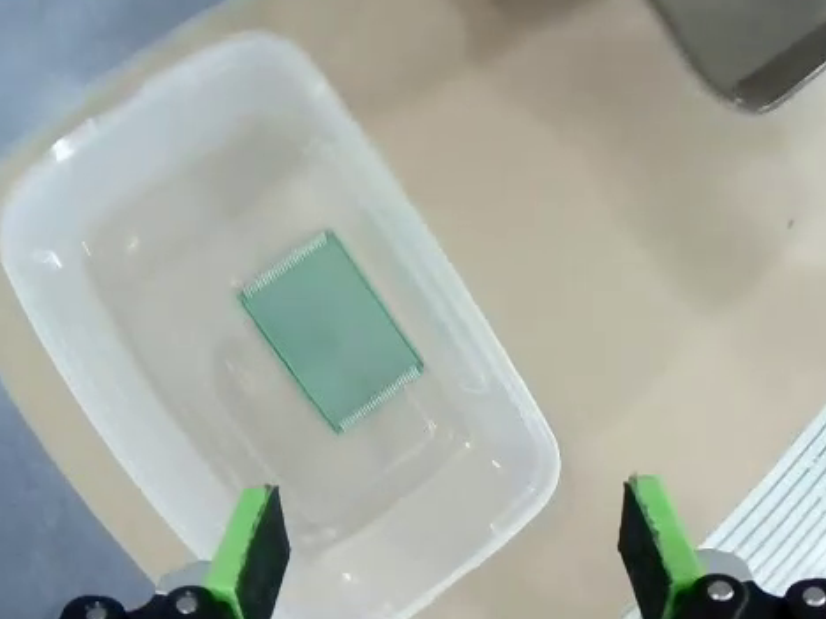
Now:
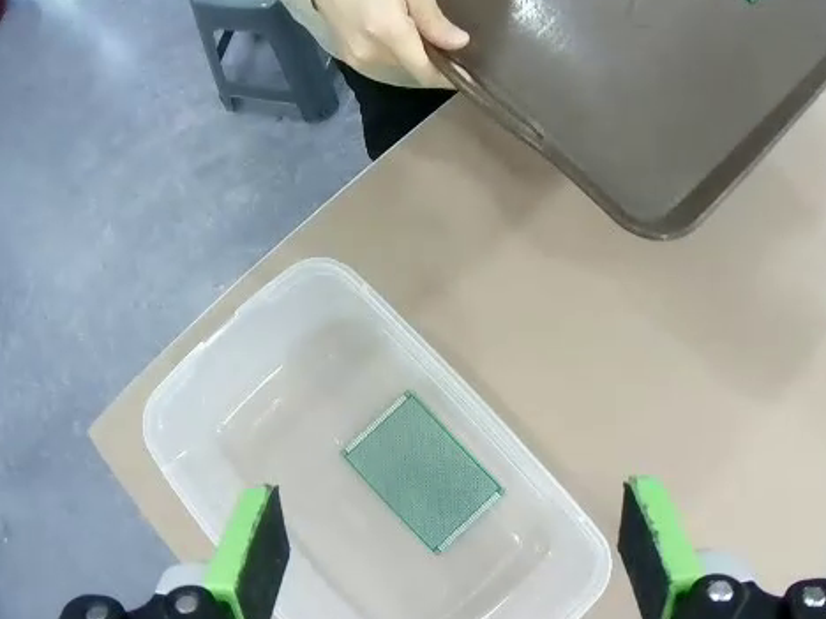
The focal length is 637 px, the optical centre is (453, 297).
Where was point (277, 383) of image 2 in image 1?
[169, 195]
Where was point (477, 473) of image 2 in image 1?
[395, 340]
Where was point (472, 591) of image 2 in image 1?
[370, 480]
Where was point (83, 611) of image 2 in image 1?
on the gripper
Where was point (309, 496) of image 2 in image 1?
[190, 343]
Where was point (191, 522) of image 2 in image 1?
[36, 363]
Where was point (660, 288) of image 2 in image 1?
[628, 172]
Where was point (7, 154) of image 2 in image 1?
out of view
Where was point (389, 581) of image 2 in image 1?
[275, 458]
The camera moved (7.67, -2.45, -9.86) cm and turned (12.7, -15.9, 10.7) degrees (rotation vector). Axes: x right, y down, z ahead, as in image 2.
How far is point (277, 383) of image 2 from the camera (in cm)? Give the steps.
Match in image 1: (169, 195)
Lens distortion: too large to triangulate
Depth: about 53.7 cm
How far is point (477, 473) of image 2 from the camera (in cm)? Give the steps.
Match in image 1: (395, 340)
Lens distortion: small
With the camera's turn undone = (395, 340) rotated by (-12.7, 15.9, -10.7) degrees = (598, 482)
Parallax in x = 598 - 477 = 121 px
Pixels from centre = 598 - 453 = 145 px
Depth = (focal length * move right - pixels from centre * move ahead) / parallax = (637 * 7.67 - 145 * (-9.86)) / 121 = (4885.79 - (-1429.7)) / 121 = 6315.49 / 121 = 52.2 cm
